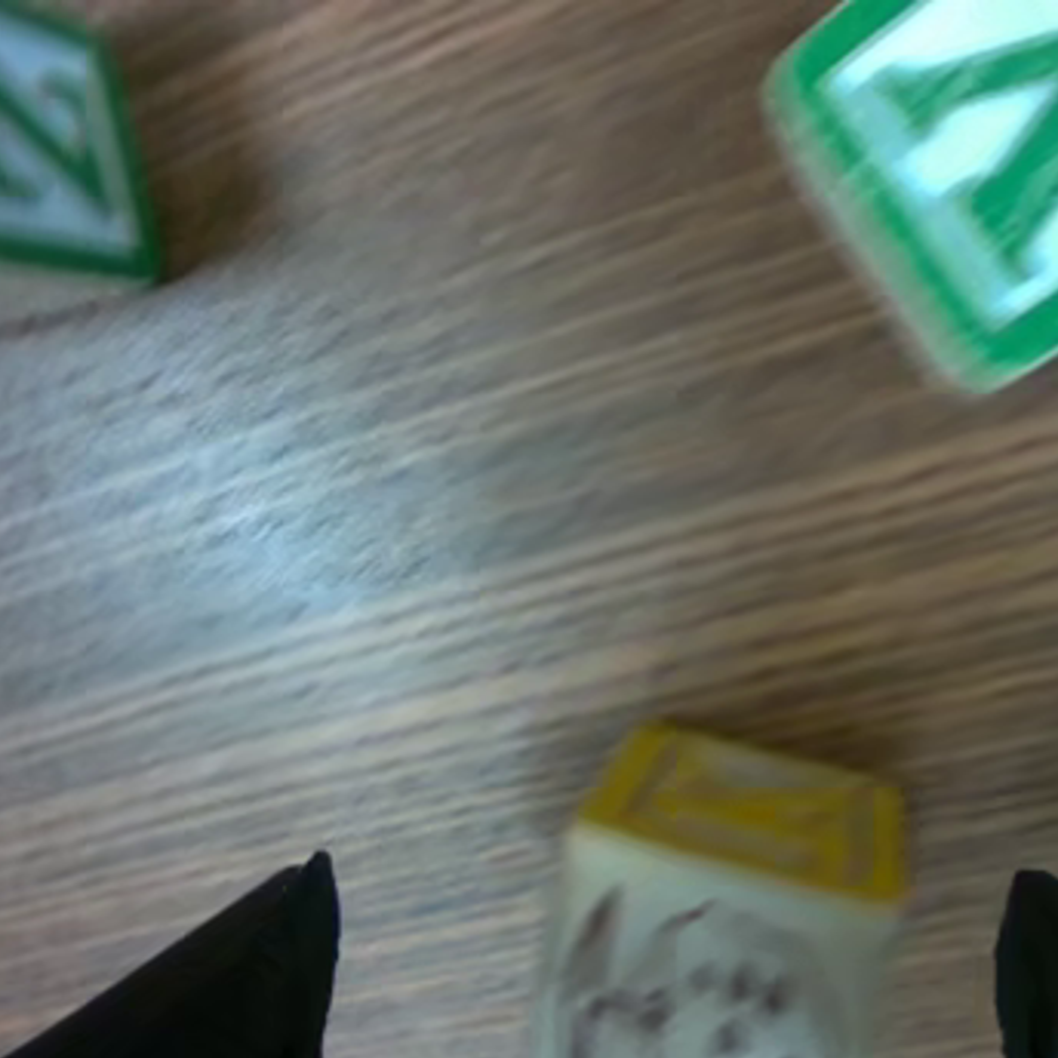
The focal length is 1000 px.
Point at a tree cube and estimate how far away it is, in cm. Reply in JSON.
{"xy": [721, 942], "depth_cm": 8.7}
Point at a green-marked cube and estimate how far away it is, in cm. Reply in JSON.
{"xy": [1041, 143], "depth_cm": 7.4}
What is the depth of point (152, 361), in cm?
12.5
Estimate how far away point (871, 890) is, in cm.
8.8
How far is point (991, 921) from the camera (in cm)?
11.3
